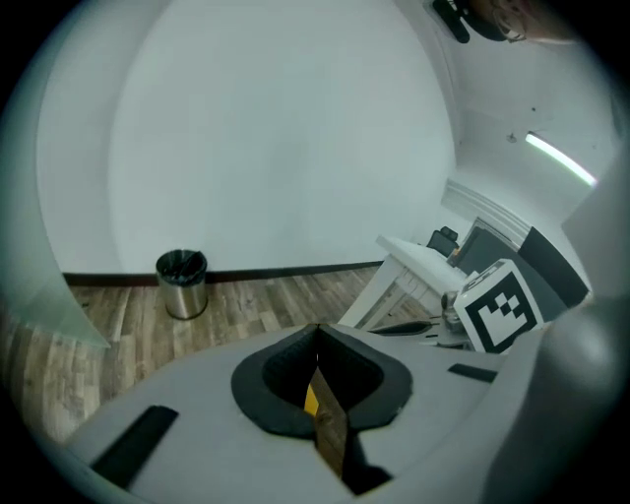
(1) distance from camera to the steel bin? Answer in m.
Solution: 0.503 meters
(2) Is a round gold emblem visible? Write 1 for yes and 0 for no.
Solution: 0
